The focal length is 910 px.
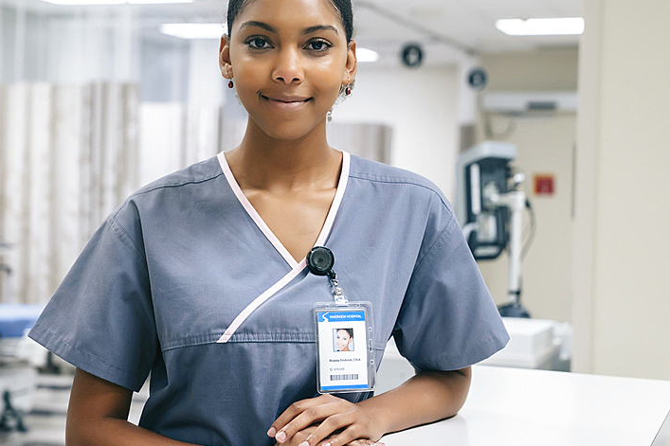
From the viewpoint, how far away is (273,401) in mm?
1180

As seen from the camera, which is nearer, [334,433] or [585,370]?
[334,433]

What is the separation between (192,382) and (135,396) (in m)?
4.39

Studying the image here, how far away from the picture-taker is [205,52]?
25.4 feet

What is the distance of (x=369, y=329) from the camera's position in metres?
1.21

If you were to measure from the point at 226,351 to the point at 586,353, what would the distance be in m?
1.28

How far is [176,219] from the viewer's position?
1239 millimetres

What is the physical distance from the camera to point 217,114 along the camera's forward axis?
24.5 ft

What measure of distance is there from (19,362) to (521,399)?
426cm

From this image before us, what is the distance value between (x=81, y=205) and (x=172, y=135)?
164cm

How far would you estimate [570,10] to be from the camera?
7.95m

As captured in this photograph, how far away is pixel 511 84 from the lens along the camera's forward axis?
10680mm

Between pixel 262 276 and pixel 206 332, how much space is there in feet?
0.35

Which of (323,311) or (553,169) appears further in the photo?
(553,169)

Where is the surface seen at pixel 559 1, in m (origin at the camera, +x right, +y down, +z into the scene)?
(1.85, -1.83, 7.56)

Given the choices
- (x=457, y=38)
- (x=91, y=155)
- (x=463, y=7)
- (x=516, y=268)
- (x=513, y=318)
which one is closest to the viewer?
(x=513, y=318)

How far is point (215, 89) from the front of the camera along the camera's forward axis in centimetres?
757

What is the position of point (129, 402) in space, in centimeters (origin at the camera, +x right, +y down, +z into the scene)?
(-28, 25, 124)

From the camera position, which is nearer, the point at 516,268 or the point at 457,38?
the point at 516,268

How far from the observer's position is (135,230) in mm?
1231

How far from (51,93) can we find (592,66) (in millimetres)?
4899

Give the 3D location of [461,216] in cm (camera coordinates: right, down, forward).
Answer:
(50, -3, 364)

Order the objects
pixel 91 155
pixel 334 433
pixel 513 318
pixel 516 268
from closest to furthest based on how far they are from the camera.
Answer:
pixel 334 433, pixel 513 318, pixel 516 268, pixel 91 155
